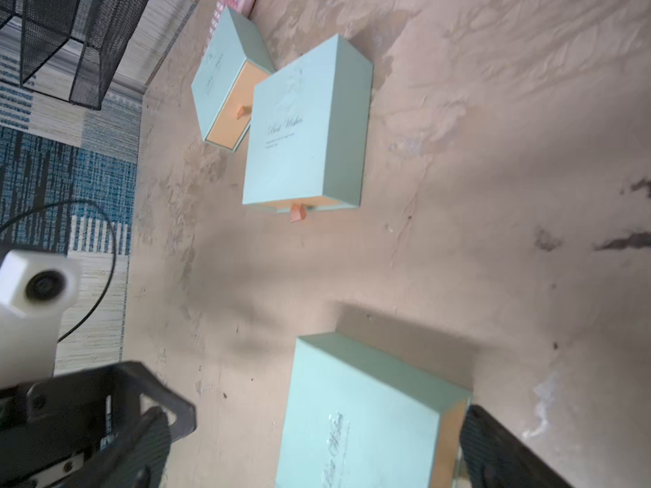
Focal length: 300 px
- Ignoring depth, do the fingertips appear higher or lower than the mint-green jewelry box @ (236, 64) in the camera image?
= lower
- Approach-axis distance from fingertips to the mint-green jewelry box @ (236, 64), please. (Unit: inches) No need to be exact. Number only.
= 10
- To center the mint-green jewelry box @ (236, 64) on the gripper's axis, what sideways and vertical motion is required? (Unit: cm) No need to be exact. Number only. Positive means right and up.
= -7, 11
